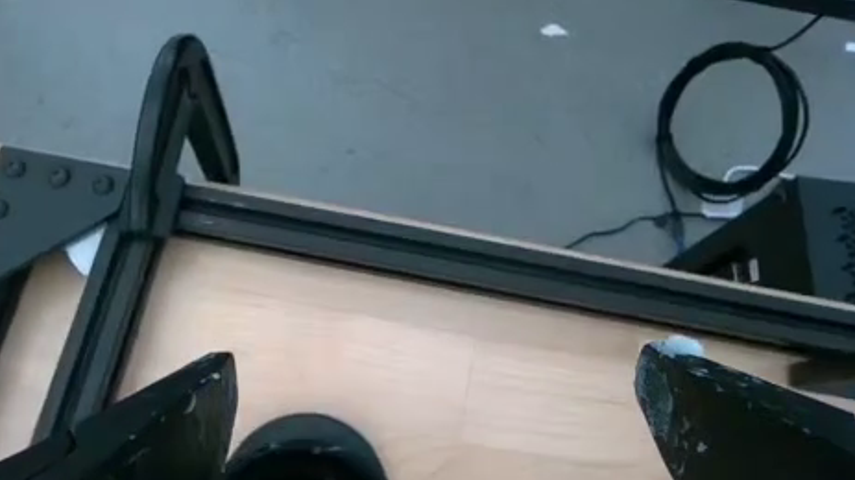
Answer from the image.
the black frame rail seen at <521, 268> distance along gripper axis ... 15.2 cm
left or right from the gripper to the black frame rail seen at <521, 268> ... Right
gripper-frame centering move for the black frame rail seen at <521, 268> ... Right 5.3 cm / down 3.7 cm
